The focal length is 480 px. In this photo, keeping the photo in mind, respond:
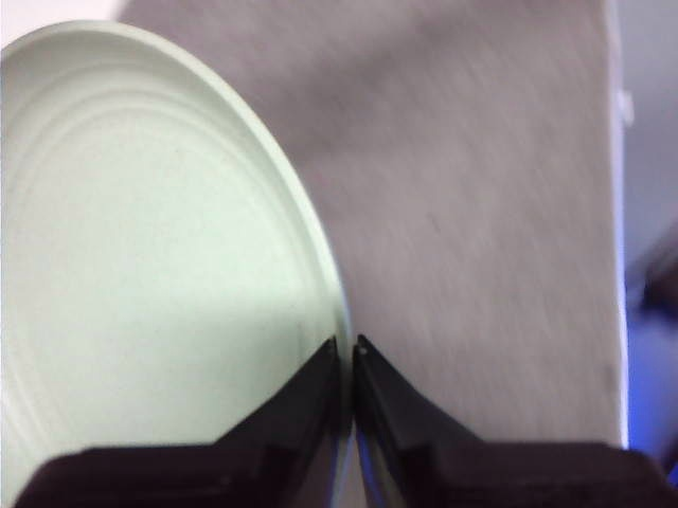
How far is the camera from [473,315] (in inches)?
13.38

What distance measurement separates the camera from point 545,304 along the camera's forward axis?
0.322 m

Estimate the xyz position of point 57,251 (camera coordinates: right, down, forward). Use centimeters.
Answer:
(-10.7, -0.1, 17.9)

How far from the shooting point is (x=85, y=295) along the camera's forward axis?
0.179m

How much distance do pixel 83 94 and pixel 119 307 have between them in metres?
0.074

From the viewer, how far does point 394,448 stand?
0.251 ft

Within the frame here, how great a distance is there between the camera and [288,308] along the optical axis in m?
0.151

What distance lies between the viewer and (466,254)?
0.362 metres

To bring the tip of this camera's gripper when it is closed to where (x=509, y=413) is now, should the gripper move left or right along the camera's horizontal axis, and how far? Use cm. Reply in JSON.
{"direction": "right", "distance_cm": 10.2}

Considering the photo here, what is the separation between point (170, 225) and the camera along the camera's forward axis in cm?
16.1

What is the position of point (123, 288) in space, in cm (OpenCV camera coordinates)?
(-8.0, 1.2, 17.2)

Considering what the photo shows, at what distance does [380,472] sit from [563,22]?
0.434m

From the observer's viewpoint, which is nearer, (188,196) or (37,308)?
(188,196)

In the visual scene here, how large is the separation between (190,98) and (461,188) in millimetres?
279

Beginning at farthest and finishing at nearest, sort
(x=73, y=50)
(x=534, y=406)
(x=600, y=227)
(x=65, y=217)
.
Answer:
(x=600, y=227) → (x=534, y=406) → (x=65, y=217) → (x=73, y=50)

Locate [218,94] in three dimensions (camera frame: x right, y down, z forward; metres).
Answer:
(-0.037, -0.046, 0.138)

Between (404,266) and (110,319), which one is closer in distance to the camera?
(110,319)

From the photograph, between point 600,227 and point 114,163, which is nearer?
point 114,163

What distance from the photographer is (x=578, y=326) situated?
307 mm

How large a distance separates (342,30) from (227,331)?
1.537 feet

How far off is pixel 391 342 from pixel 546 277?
0.386ft

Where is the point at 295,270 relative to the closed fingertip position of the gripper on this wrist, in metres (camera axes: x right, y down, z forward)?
(-0.016, -0.022, 0.016)

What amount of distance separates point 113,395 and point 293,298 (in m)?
0.086

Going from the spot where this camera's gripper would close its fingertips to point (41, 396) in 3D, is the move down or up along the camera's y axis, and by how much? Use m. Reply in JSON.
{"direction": "down", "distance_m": 0.030}

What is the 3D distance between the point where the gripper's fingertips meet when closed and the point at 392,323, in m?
0.236

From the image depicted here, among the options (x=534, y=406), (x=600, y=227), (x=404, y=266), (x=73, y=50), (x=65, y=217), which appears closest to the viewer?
(x=73, y=50)

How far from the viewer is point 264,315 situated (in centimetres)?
15.4
